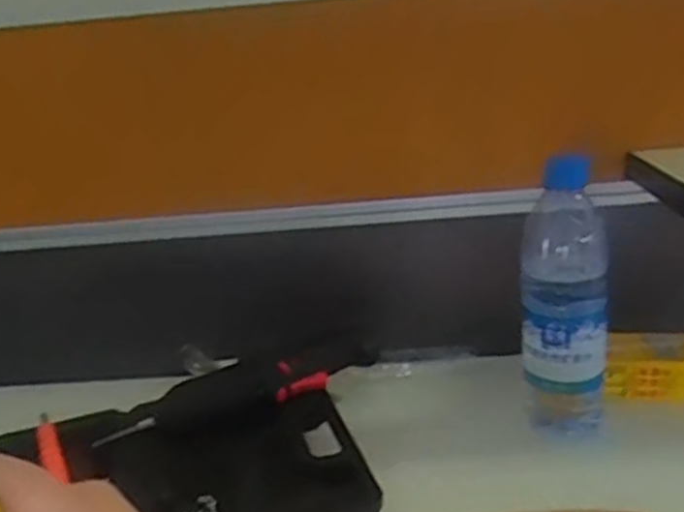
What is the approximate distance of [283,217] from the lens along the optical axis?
26.97 inches

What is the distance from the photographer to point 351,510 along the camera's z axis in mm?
507

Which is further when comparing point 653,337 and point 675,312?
point 675,312

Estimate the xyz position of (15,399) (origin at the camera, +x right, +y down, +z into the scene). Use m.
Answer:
(-0.315, 0.138, 0.722)

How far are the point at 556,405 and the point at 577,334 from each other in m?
0.08

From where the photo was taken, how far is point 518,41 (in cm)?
61.2

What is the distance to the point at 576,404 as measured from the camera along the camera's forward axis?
59.3 cm

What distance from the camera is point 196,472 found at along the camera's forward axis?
565 millimetres

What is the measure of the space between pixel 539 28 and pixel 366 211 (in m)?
0.22

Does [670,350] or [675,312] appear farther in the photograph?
[675,312]

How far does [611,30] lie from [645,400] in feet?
1.01

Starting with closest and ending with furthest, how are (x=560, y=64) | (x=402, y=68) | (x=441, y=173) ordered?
(x=560, y=64) < (x=402, y=68) < (x=441, y=173)

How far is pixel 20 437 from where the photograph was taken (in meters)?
0.62

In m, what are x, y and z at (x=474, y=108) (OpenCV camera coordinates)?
(0.138, -0.153, 0.771)

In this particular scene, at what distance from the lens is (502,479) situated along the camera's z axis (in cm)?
55.9

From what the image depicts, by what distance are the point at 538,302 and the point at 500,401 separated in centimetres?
14.5

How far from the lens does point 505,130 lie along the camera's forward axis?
30.41 inches

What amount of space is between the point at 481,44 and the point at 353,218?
0.19m

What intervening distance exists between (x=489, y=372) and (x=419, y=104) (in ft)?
1.06

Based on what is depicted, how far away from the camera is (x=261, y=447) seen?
57.9 cm

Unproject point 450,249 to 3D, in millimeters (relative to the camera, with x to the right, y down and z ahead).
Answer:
(101, -6, 687)

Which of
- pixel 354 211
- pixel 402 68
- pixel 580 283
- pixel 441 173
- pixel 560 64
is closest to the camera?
pixel 580 283
